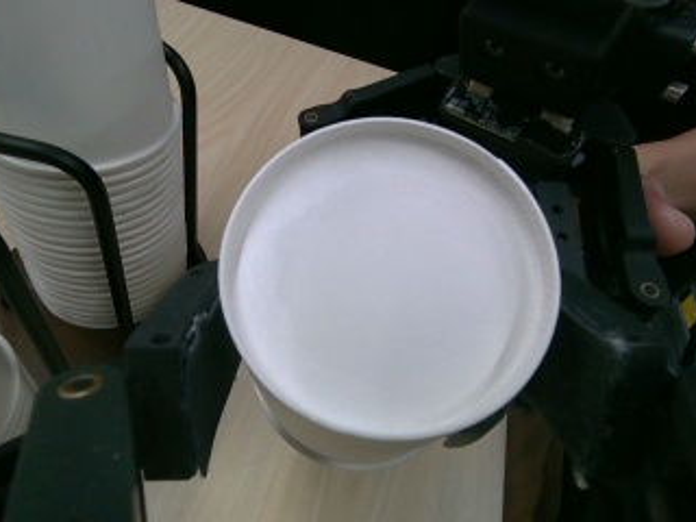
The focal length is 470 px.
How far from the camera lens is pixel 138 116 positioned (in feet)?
0.54

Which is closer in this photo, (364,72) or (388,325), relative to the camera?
(388,325)

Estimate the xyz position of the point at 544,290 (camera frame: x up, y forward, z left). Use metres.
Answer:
(-0.005, 0.078, -0.032)

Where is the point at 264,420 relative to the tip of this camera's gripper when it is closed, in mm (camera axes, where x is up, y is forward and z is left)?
(-70, 114, 46)

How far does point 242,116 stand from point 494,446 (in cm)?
30.9

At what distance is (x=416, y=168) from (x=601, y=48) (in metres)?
0.09

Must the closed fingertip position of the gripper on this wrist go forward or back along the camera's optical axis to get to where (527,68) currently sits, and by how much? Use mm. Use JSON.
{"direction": "forward", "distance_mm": 39}

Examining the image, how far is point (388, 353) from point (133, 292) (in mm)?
177

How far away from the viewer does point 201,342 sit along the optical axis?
0.248 ft

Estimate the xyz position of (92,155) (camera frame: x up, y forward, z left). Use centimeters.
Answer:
(3.7, 16.0, 8.9)

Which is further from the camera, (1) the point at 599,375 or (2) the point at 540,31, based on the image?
(2) the point at 540,31

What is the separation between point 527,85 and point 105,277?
183 mm

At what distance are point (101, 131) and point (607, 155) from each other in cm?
17.1

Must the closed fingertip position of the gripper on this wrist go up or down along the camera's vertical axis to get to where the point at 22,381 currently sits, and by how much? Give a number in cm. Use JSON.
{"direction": "down", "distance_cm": 3.6}

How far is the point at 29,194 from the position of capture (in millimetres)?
165

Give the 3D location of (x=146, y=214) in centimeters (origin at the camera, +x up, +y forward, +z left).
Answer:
(1.9, 19.3, 8.4)

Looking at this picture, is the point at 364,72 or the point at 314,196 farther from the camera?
the point at 364,72

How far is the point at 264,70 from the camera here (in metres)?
0.45

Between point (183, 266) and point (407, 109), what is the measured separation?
0.478 feet

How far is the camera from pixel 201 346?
76 mm

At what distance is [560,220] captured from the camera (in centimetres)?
14.9

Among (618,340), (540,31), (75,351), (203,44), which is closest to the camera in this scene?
(618,340)

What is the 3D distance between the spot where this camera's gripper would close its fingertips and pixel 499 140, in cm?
8.3

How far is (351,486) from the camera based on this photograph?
0.22 meters

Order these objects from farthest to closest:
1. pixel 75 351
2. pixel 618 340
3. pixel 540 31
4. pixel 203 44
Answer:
1. pixel 203 44
2. pixel 75 351
3. pixel 540 31
4. pixel 618 340

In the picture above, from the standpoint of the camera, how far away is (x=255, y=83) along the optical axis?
1.410ft

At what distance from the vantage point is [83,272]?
19.7 centimetres
